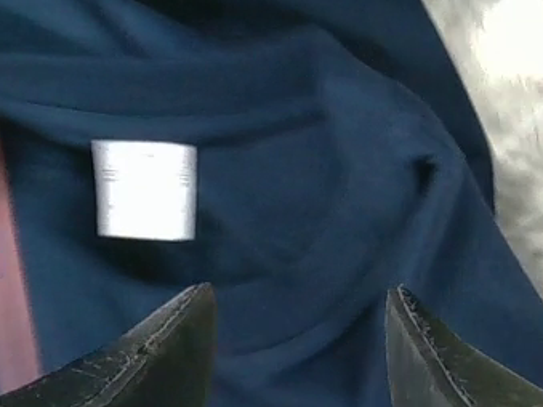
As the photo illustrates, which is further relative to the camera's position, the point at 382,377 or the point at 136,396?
the point at 382,377

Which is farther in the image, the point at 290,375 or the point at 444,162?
the point at 290,375

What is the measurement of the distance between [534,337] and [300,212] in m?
0.09

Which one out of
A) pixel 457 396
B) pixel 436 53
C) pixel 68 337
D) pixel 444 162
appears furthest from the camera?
pixel 436 53

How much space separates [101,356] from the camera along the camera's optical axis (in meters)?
0.10

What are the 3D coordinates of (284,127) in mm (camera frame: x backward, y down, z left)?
(-205, -24, -4)

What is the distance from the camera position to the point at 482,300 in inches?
7.88

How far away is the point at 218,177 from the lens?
210 mm

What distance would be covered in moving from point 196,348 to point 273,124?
3.73 inches

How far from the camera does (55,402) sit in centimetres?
8.1

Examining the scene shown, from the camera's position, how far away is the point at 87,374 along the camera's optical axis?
9.3 centimetres

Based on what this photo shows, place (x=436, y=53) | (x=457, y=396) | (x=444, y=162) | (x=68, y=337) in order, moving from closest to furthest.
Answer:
(x=457, y=396) → (x=444, y=162) → (x=68, y=337) → (x=436, y=53)

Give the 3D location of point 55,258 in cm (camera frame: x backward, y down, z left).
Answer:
(-21.9, 1.9, 7.3)

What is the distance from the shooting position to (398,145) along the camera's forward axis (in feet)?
0.56

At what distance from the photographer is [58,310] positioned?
0.723 ft

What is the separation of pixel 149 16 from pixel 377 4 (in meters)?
0.09

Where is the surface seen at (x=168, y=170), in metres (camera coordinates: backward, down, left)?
(-0.208, -0.011, 0.033)

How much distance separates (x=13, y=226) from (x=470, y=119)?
17.1 cm

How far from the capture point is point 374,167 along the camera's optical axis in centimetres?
18.2

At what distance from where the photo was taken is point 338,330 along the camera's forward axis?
20.7cm

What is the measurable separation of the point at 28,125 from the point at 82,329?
0.07 m

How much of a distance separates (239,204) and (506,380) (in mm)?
134

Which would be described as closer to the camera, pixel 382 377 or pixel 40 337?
pixel 382 377
